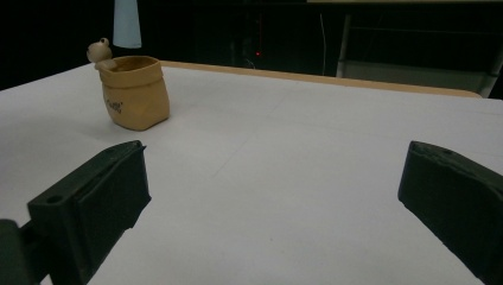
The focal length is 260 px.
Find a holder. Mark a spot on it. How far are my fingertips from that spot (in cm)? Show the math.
Where the fingertips would meet: pixel (271, 157), depth ≈ 11.2 cm
Holder: pixel (135, 90), depth ≈ 30.2 cm
Ahead = object depth - fingertip depth = 30.2 - 11.2 = 19.0 cm
Right of the fingertips ≈ -14.4 cm
Down from the fingertips ≈ -6.7 cm
Straight-line distance = √(ahead² + right² + down²) = √(19.0² + (-14.4)² + (-6.7)²) = 24.8 cm
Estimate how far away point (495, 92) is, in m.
1.284
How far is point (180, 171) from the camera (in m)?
0.255
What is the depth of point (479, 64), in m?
1.366
